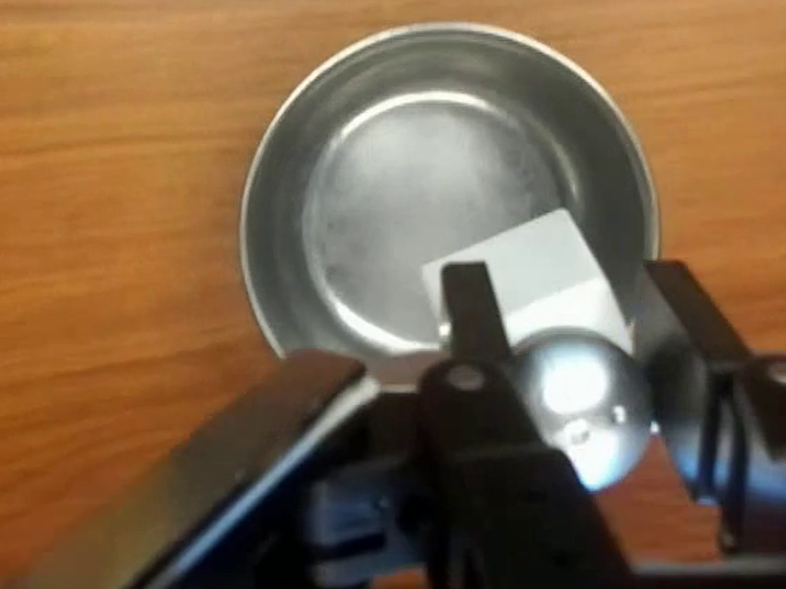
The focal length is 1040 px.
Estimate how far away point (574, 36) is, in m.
0.34
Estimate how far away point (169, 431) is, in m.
0.34
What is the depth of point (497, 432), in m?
0.11
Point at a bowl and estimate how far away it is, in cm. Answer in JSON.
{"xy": [407, 174], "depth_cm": 33.3}
